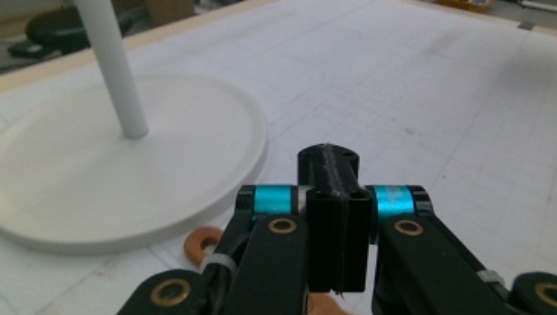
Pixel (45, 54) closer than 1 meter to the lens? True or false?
false
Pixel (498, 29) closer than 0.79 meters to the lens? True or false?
true
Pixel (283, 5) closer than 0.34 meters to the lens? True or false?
false
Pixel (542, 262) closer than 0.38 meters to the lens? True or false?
true
